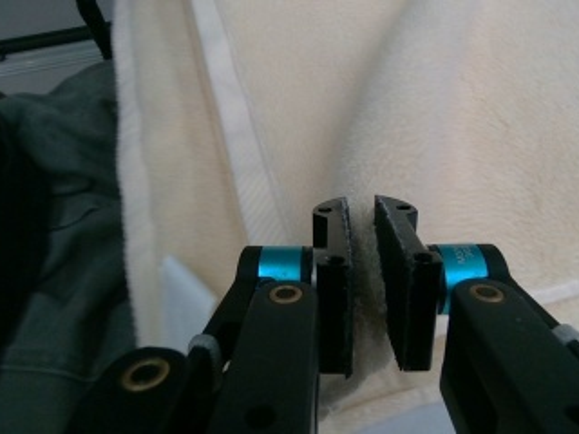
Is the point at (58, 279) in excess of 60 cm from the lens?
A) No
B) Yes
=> A) No
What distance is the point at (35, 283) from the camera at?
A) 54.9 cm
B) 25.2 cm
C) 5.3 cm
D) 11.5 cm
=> B) 25.2 cm
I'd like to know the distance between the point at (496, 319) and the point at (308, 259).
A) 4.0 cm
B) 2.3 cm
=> A) 4.0 cm
